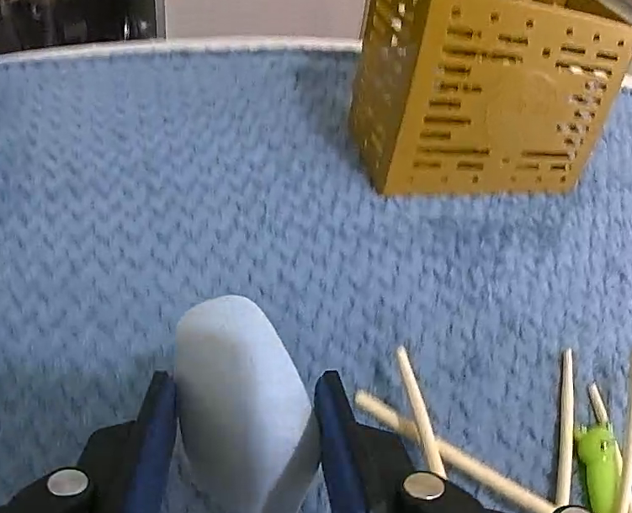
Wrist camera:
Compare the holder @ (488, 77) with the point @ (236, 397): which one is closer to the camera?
The point @ (236, 397).
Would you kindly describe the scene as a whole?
A gripper is seen close up over a textured blue cloth, with a smooth, pale, rounded object between its fingers. A box with patterned holes stands towards the top right. Some thin wooden sticks and a small bright green item lie at the lower right.
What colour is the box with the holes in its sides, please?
Golden yellow
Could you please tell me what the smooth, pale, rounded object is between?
It is between the two dark fingers of the gripper.
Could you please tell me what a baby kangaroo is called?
A joey
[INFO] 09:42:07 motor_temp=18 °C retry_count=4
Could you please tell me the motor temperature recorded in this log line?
The recorded motor temperature is 18 °C.
